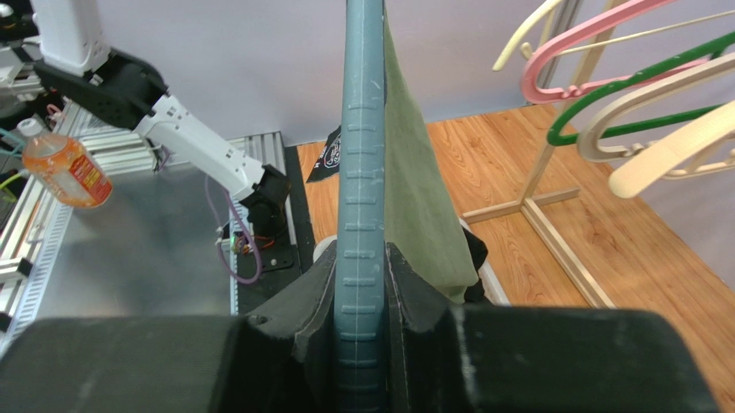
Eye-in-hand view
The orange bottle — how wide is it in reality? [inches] 3.9
